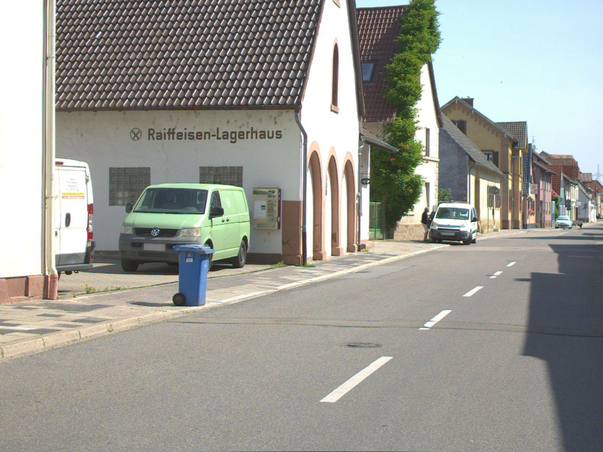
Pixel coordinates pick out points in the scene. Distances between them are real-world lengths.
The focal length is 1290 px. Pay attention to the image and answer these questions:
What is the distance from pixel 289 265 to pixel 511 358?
61.3 feet

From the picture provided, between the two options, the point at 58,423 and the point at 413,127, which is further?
the point at 413,127

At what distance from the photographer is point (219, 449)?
8118mm

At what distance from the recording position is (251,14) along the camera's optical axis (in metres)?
35.1

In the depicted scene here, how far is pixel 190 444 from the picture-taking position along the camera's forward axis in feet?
27.1

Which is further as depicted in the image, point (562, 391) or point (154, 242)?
point (154, 242)

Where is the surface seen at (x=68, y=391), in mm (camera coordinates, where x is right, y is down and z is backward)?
(-1911, 1349, -10622)

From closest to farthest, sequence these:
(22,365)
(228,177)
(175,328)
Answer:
(22,365)
(175,328)
(228,177)

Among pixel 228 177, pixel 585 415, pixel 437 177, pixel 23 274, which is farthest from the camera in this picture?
pixel 437 177

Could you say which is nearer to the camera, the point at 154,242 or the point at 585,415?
the point at 585,415

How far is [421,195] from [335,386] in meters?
46.3

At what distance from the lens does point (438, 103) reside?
63.0 metres

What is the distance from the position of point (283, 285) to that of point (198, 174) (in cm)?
858

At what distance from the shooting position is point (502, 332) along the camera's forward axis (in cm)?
1602

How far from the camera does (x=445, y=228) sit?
55.2 m

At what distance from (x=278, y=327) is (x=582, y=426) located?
7461 millimetres

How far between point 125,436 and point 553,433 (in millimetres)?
2942

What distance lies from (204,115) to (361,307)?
1457cm

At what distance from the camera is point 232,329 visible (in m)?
16.2

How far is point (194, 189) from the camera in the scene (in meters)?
28.5

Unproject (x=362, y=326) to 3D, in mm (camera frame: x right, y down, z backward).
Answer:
(785, 1288, -16682)

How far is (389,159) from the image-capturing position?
187ft

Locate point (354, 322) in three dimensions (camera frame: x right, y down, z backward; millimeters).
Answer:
(710, 1281, -17299)
